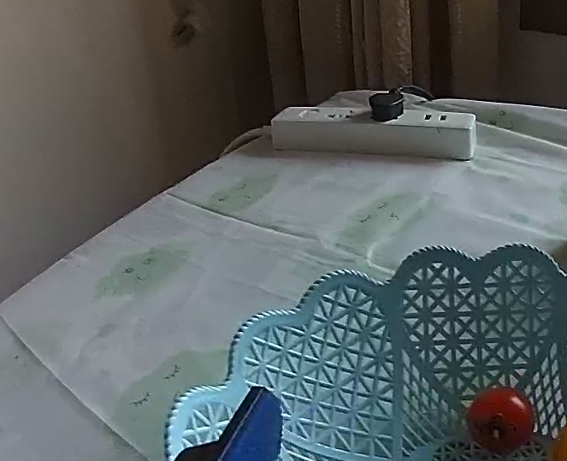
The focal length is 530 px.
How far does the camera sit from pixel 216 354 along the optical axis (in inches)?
10.34

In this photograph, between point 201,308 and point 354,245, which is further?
point 354,245

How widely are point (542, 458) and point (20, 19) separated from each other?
2.191 ft

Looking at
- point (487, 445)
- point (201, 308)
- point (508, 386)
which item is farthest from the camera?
point (201, 308)

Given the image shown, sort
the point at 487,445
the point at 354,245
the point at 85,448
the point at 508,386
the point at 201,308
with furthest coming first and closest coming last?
the point at 354,245 > the point at 201,308 > the point at 85,448 > the point at 508,386 > the point at 487,445

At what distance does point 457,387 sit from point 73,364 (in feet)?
0.668

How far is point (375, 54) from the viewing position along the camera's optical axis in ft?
2.339

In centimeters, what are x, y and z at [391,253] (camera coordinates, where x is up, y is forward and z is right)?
(-1.4, 31.6, 6.5)

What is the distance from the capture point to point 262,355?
7.49 inches

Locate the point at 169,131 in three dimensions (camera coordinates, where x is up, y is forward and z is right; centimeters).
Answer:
(14.6, 76.8, -17.5)

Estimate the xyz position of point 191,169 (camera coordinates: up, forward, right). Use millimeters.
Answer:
(94, 813, -147)

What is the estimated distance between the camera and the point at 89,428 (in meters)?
0.231

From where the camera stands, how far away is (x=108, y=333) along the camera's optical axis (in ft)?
0.958

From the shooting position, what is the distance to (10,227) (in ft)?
1.997

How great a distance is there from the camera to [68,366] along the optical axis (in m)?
0.272

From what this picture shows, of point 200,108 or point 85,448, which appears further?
point 200,108

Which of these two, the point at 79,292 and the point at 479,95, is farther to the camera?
the point at 479,95

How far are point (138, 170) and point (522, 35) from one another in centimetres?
61.1

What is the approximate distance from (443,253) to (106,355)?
189 millimetres

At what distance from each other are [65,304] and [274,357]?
0.635 feet

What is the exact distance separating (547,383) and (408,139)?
0.926 feet

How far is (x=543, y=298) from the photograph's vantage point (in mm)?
199

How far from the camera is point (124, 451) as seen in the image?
0.217 m
